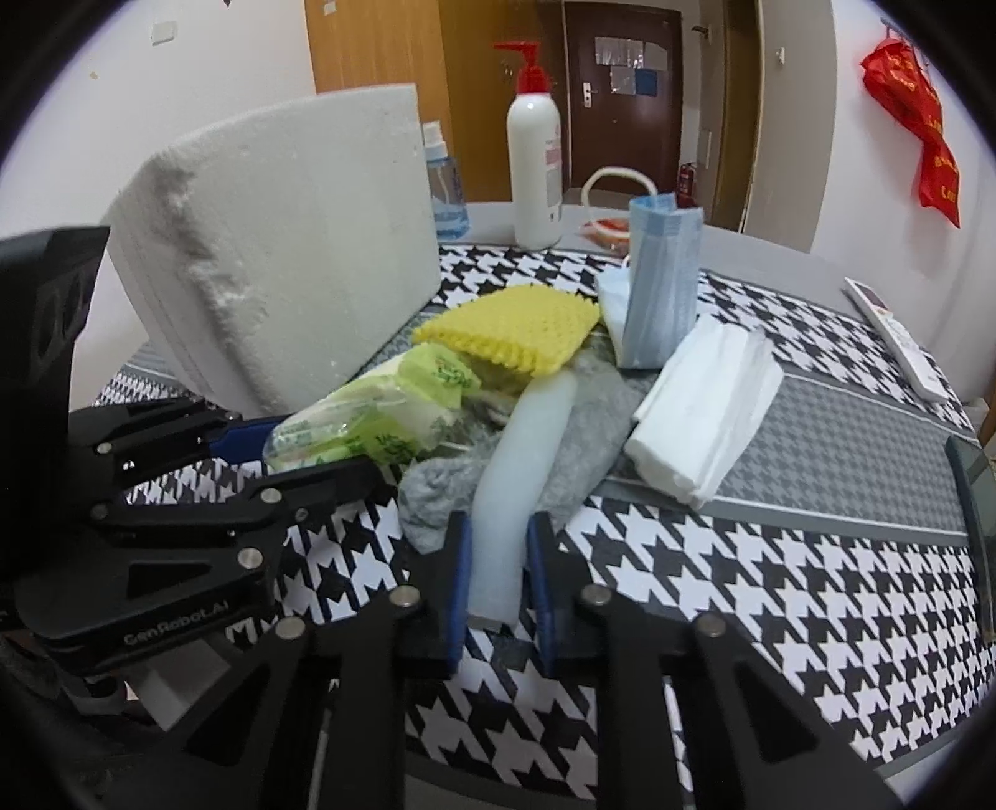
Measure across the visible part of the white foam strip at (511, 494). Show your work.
True size ≈ 2.2 cm
Edges: (477, 486), (537, 501)
Size in the image = √((537 - 477)² + (501 - 486)²) = 62 px
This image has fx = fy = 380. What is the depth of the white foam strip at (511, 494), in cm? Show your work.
Depth = focal length × true size / size in the image = 380 × 2.2 / 62 = 13.5 cm
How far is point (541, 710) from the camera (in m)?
0.098
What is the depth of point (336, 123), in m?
0.131
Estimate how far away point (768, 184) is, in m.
1.103
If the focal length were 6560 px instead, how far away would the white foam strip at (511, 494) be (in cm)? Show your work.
Depth = focal length × true size / size in the image = 6560 × 2.2 / 62 = 232.8 cm
